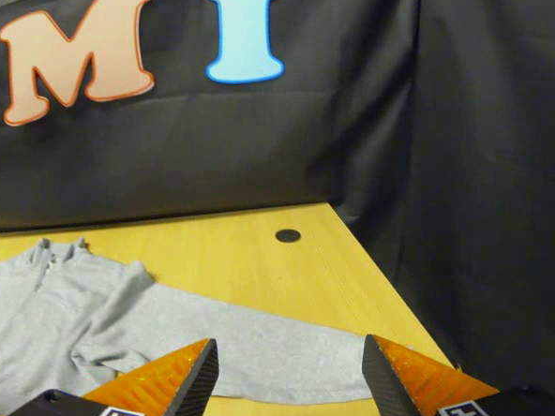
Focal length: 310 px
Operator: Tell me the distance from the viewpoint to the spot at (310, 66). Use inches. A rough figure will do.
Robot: I'd say 28 inches.
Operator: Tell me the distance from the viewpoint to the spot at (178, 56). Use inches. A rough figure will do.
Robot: I'd say 24 inches.
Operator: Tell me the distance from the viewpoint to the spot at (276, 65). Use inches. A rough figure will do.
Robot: I'd say 27 inches.
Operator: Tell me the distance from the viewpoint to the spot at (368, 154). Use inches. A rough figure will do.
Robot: I'd say 35 inches.
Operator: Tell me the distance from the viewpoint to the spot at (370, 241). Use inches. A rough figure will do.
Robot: I'd say 41 inches.
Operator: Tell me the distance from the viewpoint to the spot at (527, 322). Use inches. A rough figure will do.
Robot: I'd say 21 inches.
